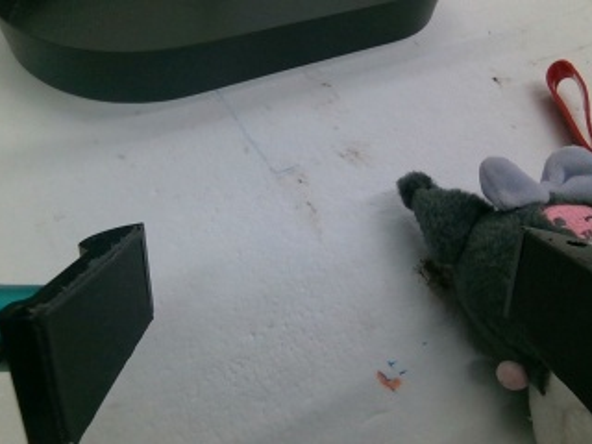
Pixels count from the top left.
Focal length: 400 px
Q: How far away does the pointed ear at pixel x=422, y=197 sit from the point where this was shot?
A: Approximately 0.164 m
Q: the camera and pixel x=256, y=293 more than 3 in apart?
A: Yes
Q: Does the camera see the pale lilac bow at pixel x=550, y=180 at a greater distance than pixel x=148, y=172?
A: No
